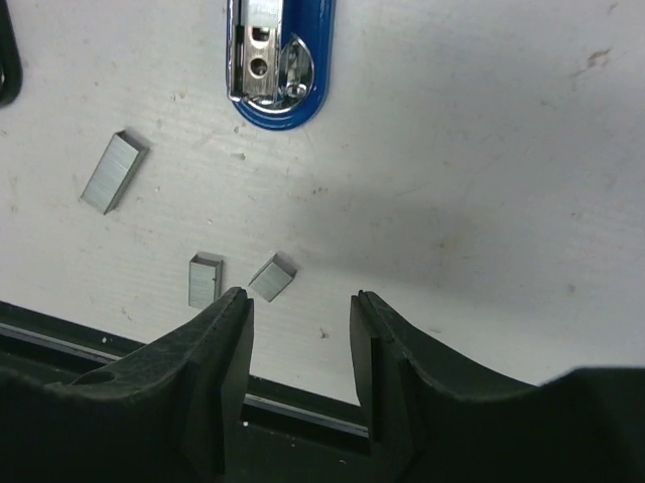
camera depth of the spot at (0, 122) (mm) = 183
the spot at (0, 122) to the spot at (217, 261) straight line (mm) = 110
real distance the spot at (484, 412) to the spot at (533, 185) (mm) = 142
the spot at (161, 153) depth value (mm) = 179
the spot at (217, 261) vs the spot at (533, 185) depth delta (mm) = 33
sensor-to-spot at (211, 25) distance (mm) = 156
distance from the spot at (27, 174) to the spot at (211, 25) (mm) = 110
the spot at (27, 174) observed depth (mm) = 192
